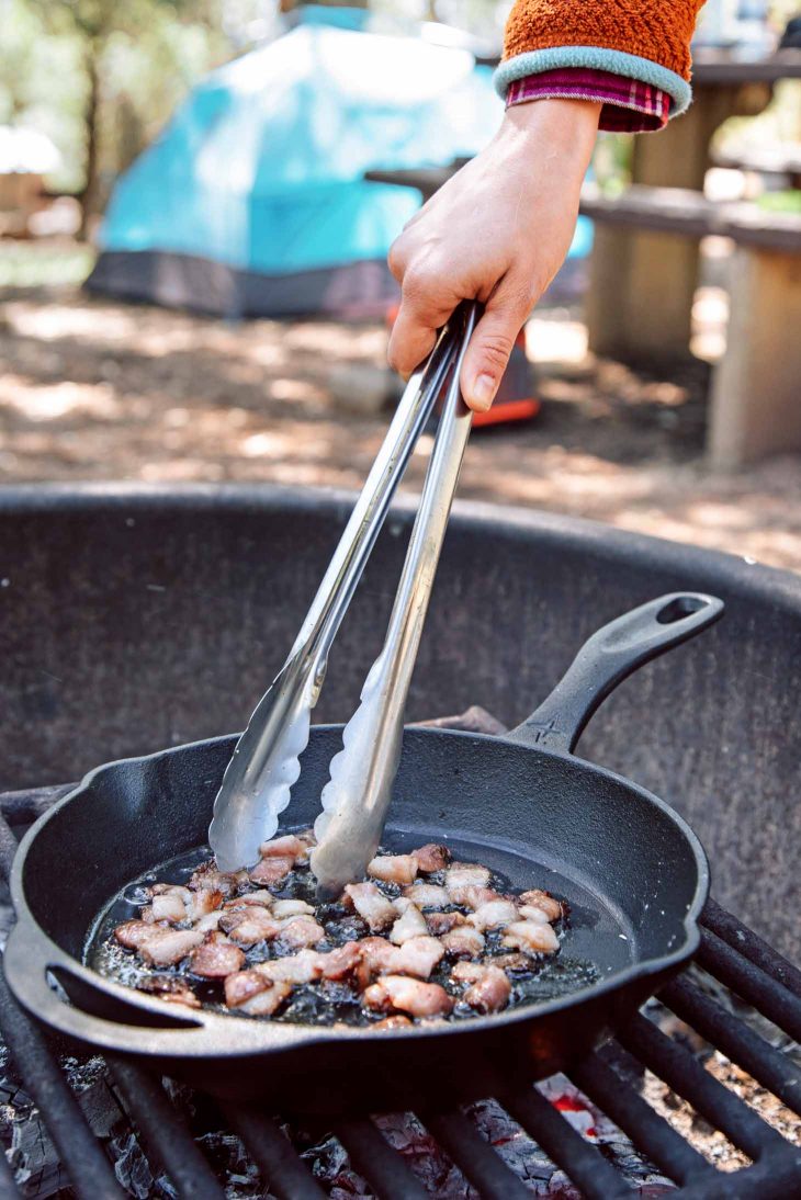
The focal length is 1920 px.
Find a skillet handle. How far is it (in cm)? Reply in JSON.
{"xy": [613, 664], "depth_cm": 94.1}
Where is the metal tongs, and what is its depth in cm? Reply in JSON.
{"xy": [315, 640], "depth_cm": 85.4}
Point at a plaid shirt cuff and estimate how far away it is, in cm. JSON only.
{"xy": [601, 90], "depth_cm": 89.6}
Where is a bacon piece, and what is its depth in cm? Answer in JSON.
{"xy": [408, 996], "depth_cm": 78.5}
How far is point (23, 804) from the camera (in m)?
0.990
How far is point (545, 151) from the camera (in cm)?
88.9
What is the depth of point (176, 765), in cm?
92.1
